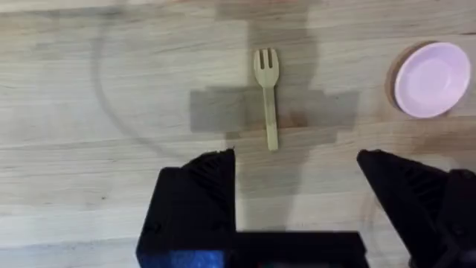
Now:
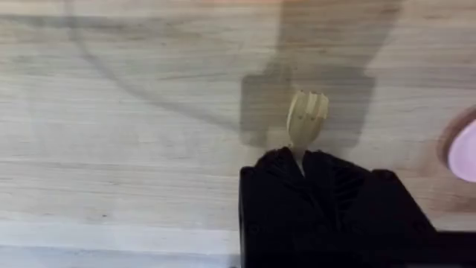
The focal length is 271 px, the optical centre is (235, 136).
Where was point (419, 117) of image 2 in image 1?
[364, 66]
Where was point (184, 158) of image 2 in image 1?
[177, 127]
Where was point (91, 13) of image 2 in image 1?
[97, 2]
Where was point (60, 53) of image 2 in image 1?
[71, 39]
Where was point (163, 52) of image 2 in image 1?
[155, 29]
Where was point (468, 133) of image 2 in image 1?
[404, 74]
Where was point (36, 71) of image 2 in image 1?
[50, 57]
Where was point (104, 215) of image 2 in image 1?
[103, 197]
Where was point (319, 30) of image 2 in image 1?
[272, 0]
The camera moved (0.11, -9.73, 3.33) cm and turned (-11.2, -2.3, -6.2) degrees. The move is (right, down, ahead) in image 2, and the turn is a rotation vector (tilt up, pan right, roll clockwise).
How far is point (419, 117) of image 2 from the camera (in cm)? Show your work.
Same point in image 1: (364, 66)
Lens distortion: small
With the camera's turn undone = (364, 66) rotated by (11.2, 2.3, 6.2) degrees = (398, 20)
Shift in y = 20 − 117 = -97 px
Pixels from centre = 20 − 136 = -116 px
Depth = (focal length × move down − pixels from centre × move ahead) / shift = (271 × (-9.73) − (-116) × 3.33) / (-97) = (-2636.83 − (-386.28)) / (-97) = -2250.55 / (-97) = 23.2 cm
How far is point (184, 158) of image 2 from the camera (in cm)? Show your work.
Same point in image 1: (177, 127)
Lens distortion: small
With the camera's turn undone = (177, 127) rotated by (11.2, 2.3, 6.2) degrees = (191, 67)
Shift in y = 67 − 158 = -91 px
Pixels from centre = 67 − 136 = -69 px
Depth = (focal length × move down − pixels from centre × move ahead) / shift = (271 × (-9.73) − (-69) × 3.33) / (-91) = (-2636.83 − (-229.77)) / (-91) = -2407.06 / (-91) = 26.5 cm
